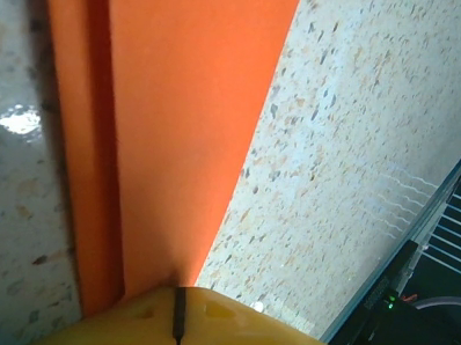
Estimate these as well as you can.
How far apart are the jaw tips and the paper at (183, 67) (inches)?
about 2.1 inches
